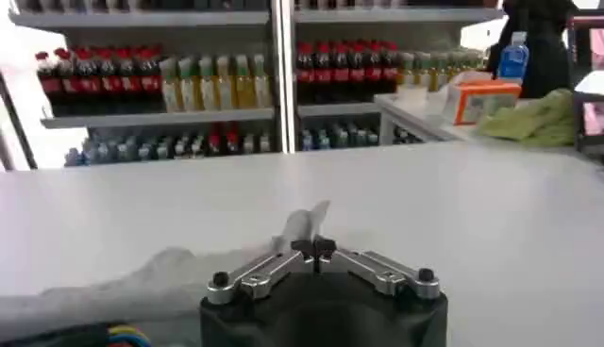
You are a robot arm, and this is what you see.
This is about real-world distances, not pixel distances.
Straight-line distance, the spot at pixel (229, 109) to the spot at pixel (525, 191): 108.4cm.
Along the camera's viewing axis, the spot at pixel (155, 332) is 22.7cm out.
As the crow flies, the spot at pixel (548, 168) to the spot at pixel (327, 193) is 36.7cm.
The spot at pixel (229, 109) is at a depth of 126.8cm.
Ranking the spot at pixel (99, 41) and the spot at pixel (327, 193) by depth, the farther comes out as the spot at pixel (99, 41).
A string stretched from the spot at pixel (116, 225) to the spot at pixel (155, 332) would measure 17.7cm.
Looking through the camera, the spot at pixel (116, 225) is about 35.6cm away.
The spot at pixel (525, 191) lies at roughly 42.0cm from the camera.
